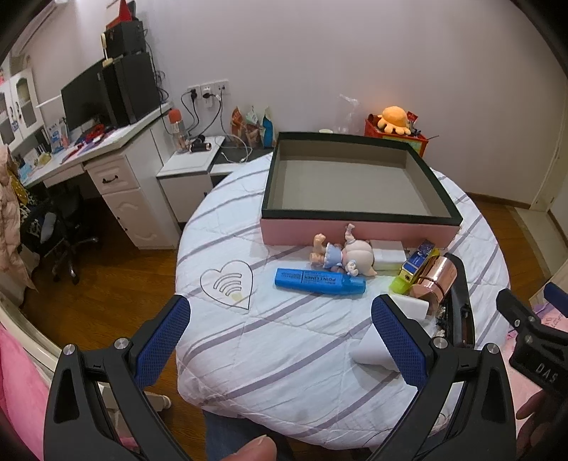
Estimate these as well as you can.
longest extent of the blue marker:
10.4 cm
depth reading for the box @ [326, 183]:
37.3 cm
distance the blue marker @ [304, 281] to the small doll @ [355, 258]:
6.4 cm
